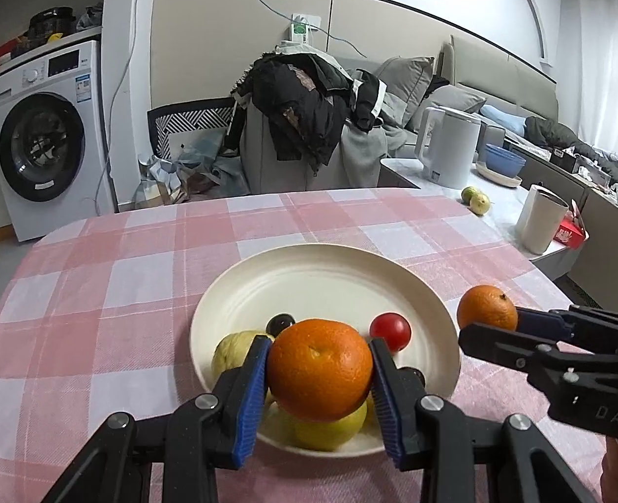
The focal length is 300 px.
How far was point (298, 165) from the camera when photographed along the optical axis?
1235 millimetres

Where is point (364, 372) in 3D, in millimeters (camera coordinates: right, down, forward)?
(19, 41, 97)

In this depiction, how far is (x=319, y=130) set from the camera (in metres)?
1.100

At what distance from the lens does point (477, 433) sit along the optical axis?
2.31 inches

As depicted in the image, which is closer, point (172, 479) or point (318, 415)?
point (172, 479)

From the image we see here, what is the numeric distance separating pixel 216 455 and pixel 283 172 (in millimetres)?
1308

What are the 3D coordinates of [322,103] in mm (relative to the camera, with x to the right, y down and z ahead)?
(50, -588, 1103)

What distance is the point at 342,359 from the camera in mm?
97

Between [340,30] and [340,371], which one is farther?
[340,30]

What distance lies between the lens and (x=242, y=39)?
1435 millimetres

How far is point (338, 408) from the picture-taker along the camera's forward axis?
9.2cm

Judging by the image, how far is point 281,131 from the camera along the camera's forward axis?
1125 mm

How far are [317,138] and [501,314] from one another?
108.3 cm

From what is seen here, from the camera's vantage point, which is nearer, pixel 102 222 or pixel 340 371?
pixel 340 371

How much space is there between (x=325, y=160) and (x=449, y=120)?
1.741ft

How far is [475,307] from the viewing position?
0.468ft

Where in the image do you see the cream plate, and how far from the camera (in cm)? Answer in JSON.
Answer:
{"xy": [327, 273], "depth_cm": 31.5}

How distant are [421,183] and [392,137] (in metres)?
0.575
